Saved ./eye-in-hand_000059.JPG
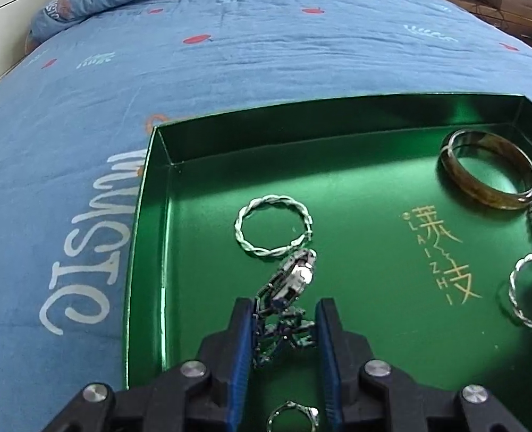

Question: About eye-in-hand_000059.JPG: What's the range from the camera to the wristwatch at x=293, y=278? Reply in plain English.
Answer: About 11.7cm.

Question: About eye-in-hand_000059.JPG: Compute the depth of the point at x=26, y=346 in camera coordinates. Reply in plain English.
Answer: I'd say 13.6cm.

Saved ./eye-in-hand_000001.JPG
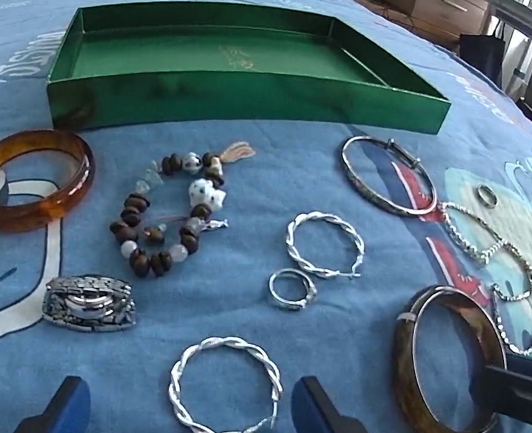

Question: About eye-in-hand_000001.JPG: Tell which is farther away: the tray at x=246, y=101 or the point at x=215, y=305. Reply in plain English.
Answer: My answer is the tray at x=246, y=101.

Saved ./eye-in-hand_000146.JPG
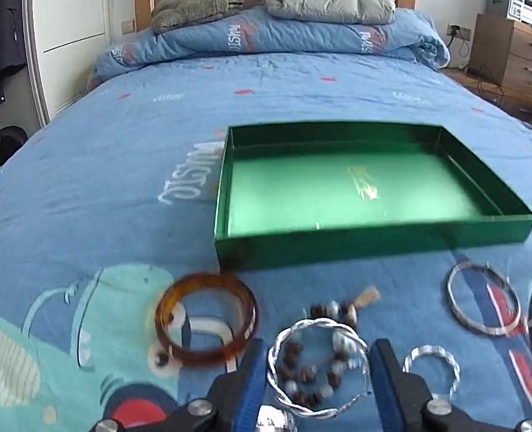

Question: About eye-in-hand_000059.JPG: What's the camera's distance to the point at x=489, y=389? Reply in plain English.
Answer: About 10.2cm from the camera.

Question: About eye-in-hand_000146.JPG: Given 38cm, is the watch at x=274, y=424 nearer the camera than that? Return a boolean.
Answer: true

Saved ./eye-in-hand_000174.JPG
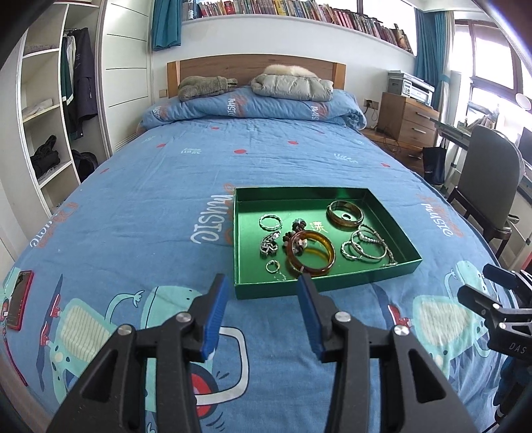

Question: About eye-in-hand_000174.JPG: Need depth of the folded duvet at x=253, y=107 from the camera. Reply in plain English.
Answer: Estimated at 115.3cm.

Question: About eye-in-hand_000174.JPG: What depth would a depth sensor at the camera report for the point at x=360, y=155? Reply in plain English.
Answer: About 74.9cm from the camera.

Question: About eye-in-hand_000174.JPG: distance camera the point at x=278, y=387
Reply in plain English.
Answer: 17.0cm or so.

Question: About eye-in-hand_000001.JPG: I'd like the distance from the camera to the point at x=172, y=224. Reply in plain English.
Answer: Estimated at 17.2cm.

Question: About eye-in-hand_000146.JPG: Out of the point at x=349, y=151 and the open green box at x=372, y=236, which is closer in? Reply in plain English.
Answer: It's the open green box at x=372, y=236.

